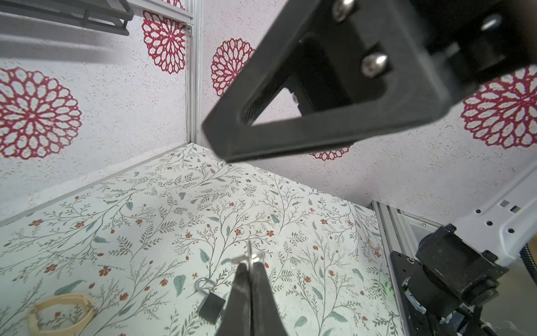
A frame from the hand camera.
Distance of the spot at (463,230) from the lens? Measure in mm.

277 mm

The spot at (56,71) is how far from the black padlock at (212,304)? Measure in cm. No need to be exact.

54 cm

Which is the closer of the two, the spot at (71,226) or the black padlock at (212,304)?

The black padlock at (212,304)

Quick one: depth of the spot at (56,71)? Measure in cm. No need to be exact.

40 cm

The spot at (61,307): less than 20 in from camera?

Yes

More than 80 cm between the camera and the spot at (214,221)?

No

